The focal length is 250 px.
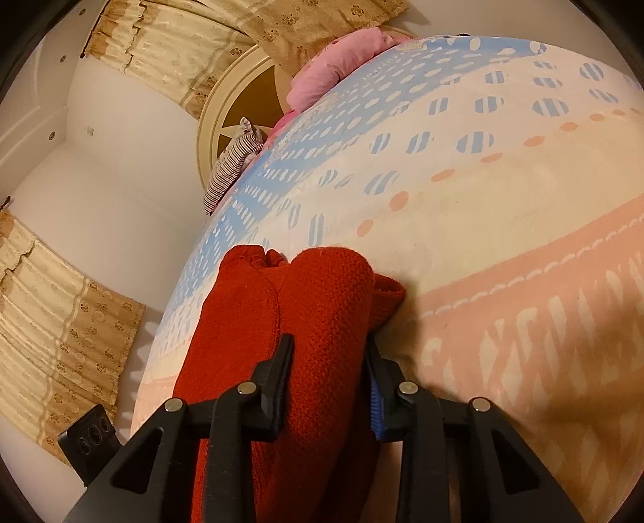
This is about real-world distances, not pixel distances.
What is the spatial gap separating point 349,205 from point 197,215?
2.461 metres

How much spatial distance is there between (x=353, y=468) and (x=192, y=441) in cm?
6.6

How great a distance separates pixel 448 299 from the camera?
10.5cm

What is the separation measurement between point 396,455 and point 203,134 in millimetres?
2085

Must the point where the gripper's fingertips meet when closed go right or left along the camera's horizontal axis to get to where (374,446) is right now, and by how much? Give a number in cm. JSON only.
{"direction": "right", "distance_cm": 2.0}

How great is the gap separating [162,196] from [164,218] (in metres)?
0.245

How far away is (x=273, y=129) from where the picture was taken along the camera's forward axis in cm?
141.7

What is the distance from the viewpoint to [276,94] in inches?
50.86

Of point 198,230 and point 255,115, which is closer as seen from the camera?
point 255,115

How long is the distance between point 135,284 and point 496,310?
7.900 ft

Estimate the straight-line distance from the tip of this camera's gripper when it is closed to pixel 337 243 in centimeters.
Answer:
9.2

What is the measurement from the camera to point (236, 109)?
4.467ft

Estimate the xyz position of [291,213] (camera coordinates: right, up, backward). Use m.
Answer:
(-0.043, 0.081, -0.304)

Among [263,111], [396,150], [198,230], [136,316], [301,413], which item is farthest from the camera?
[198,230]

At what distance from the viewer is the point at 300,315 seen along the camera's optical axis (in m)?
0.109

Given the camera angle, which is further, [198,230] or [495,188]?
[198,230]

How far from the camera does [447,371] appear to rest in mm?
90

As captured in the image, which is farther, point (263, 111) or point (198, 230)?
point (198, 230)

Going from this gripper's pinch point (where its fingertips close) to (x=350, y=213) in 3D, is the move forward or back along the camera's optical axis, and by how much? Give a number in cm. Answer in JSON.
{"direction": "forward", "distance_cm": 7.3}

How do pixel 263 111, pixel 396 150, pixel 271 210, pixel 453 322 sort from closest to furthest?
pixel 453 322 → pixel 396 150 → pixel 271 210 → pixel 263 111

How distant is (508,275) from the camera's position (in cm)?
8.6

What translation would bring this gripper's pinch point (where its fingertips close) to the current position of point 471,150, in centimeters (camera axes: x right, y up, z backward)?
(10.0, 12.5, -0.5)

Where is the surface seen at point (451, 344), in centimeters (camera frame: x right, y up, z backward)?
(5.4, -2.9, -9.4)

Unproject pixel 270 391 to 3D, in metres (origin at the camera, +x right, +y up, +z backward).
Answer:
(-0.019, -0.039, -0.078)

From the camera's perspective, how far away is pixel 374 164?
0.711ft

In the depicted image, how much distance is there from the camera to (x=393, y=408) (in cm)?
7.3

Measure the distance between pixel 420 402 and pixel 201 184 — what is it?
7.743 ft
